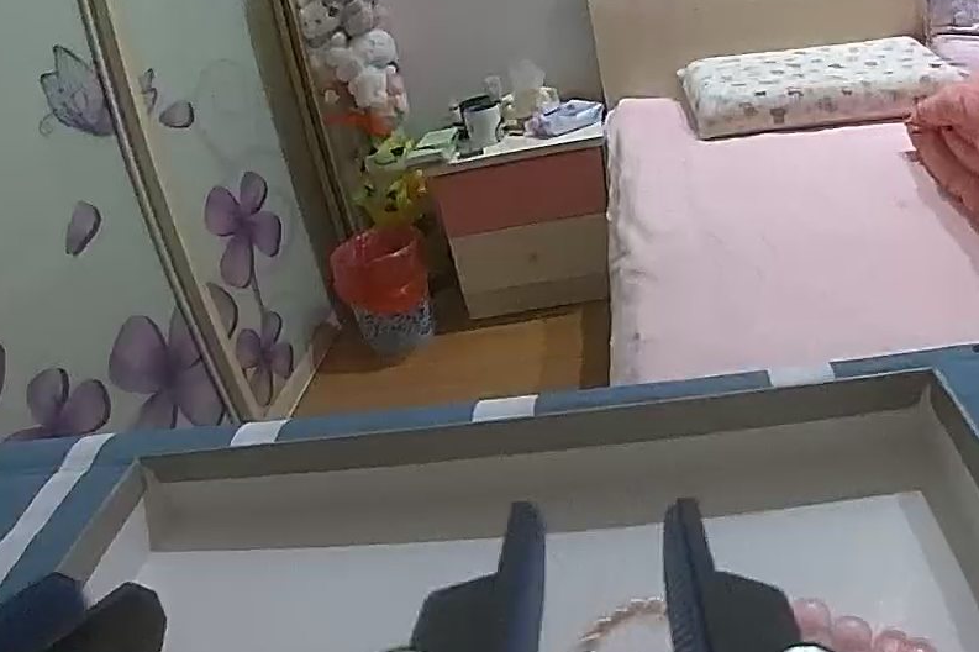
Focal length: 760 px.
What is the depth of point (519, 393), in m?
1.75
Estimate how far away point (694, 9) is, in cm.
193.4
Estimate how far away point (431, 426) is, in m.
0.28
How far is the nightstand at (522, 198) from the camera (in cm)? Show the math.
Physical span ≈ 47.0 cm
Edges: (512, 137), (540, 308)
Span in the image = √((540 - 512)² + (308 - 137)²) = 173 px
Depth = focal length · physical span / span in the image = 760 · 47.0 / 173 = 206.5 cm
